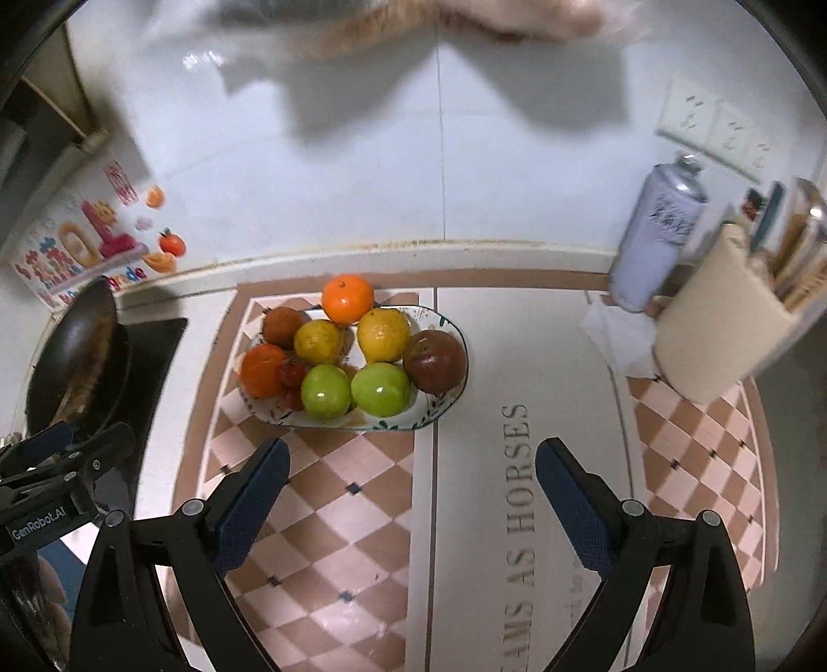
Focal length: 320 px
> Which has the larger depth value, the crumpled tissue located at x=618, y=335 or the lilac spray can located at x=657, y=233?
crumpled tissue
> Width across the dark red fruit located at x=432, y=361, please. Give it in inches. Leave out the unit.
2.6
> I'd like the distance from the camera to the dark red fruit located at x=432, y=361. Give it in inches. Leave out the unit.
12.1
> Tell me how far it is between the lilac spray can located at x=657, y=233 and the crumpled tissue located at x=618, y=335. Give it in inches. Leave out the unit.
5.9
